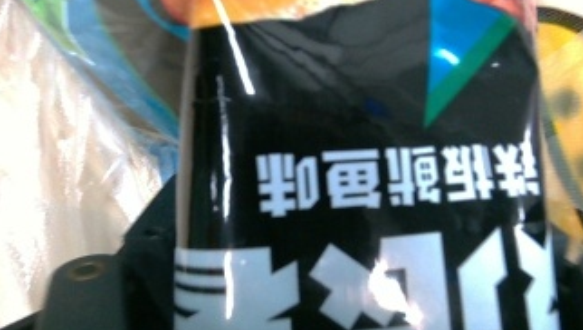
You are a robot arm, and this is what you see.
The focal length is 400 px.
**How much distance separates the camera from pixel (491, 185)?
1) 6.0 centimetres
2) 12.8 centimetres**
1) 6.0 centimetres

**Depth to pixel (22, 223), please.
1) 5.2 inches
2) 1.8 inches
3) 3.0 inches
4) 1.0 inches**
1) 5.2 inches

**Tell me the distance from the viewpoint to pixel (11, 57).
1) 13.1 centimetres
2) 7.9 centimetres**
1) 13.1 centimetres

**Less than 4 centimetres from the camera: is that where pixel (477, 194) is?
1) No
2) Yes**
1) No

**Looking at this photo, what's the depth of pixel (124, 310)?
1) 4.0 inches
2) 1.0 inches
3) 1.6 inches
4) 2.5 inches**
4) 2.5 inches

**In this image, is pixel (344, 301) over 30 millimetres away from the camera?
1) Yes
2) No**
1) Yes

